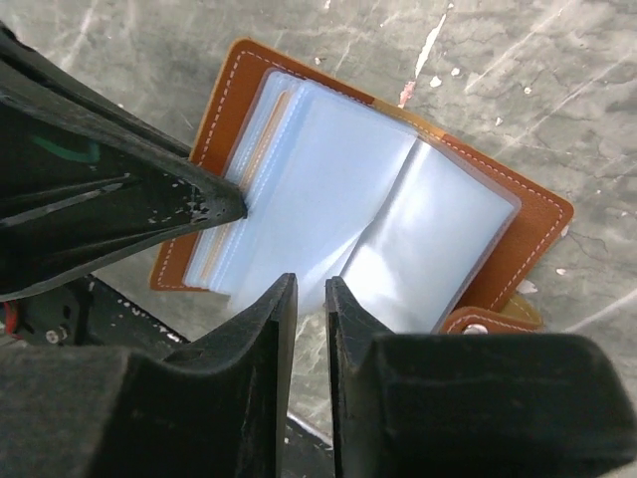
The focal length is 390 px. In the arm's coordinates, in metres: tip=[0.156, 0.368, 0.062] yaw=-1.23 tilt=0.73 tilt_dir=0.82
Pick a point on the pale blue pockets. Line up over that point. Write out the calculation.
Pale blue pockets: at (349, 189)
Going straight down, the gripper lands at: (335, 266)
Offset right in the picture ≈ 0.007 m
Offset up in the picture ≈ 0.034 m
Picture right, in the arm's axes = (cos(yaw), sin(yaw)) = (cos(-1.23), sin(-1.23)) = (0.334, -0.942)
Picture up, in the arm's axes = (-sin(yaw), cos(yaw)) = (0.942, 0.334)
Move = offset right × picture right + offset up × picture up = 0.007 × (0.334, -0.942) + 0.034 × (0.942, 0.334) = (0.034, 0.005) m
Target = tip + move = (0.156, 0.368) + (0.034, 0.005) = (0.190, 0.373) m
Length of the move = √(0.034² + 0.005²) = 0.034 m
Lined up before the move (within 0.02 m)? 0.034 ≥ 0.02, so no
